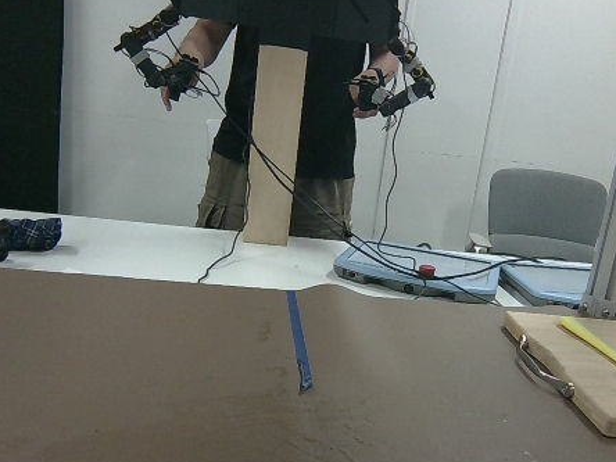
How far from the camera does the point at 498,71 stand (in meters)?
2.60

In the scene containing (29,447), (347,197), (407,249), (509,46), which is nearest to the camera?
(29,447)

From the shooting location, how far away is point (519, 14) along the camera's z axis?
8.364 feet

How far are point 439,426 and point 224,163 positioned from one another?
1.20 metres

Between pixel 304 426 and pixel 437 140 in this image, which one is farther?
pixel 437 140

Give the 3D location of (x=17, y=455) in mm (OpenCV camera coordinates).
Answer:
(-172, 134, 390)

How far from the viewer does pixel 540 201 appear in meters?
2.32

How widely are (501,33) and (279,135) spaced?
5.348 ft

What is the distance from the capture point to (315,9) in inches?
48.88

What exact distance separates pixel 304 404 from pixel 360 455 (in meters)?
0.07

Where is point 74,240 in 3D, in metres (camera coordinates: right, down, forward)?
(-0.424, 0.018, 1.208)

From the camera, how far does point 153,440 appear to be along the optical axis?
16.53 inches

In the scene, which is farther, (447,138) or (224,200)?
(447,138)

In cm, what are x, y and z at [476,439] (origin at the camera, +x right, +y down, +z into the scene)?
(12.3, 15.2, 45.9)

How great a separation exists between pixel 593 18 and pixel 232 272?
2166 millimetres

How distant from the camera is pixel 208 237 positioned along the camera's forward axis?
1337mm

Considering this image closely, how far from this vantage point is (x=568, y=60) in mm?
2619

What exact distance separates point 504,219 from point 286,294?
5.846ft

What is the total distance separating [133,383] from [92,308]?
16.2 centimetres

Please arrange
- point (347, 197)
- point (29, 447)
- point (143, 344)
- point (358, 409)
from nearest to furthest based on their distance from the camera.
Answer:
point (29, 447) → point (358, 409) → point (143, 344) → point (347, 197)

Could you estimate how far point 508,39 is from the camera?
8.433ft

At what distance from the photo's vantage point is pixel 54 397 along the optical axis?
1.512ft
